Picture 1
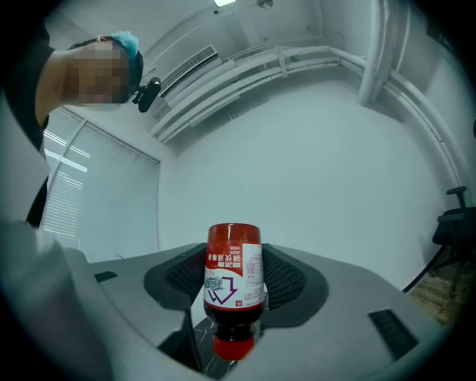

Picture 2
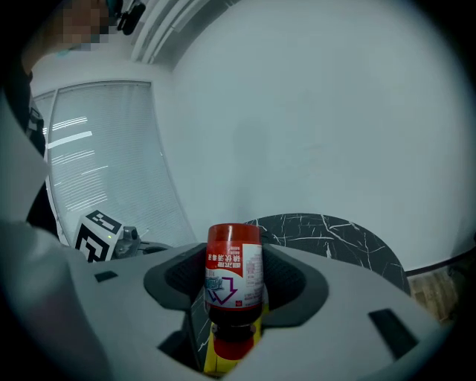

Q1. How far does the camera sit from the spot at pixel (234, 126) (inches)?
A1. 29.4in

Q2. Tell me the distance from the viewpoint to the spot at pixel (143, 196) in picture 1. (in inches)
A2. 41.8in

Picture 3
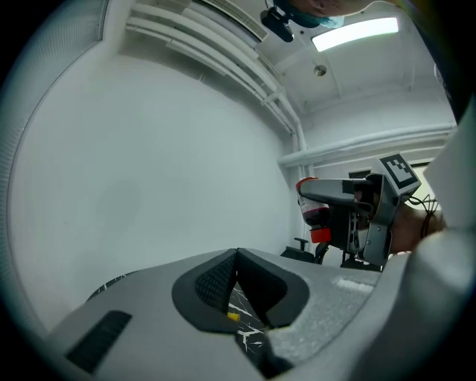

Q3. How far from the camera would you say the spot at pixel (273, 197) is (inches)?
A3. 70.8in

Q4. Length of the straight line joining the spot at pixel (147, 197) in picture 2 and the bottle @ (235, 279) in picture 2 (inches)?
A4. 46.2in

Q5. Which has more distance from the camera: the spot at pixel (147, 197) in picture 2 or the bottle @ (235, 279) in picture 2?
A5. the spot at pixel (147, 197) in picture 2

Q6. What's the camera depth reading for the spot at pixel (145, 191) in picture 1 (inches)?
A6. 43.2in

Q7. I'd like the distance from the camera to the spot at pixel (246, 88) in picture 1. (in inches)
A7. 47.9in

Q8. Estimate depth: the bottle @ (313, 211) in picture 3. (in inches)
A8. 5.4in

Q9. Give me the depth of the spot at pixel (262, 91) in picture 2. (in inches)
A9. 22.0in

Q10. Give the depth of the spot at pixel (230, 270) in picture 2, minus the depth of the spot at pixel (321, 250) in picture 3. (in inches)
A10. -44.6in

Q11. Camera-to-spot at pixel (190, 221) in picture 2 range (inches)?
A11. 47.8in

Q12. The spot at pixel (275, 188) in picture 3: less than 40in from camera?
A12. nope

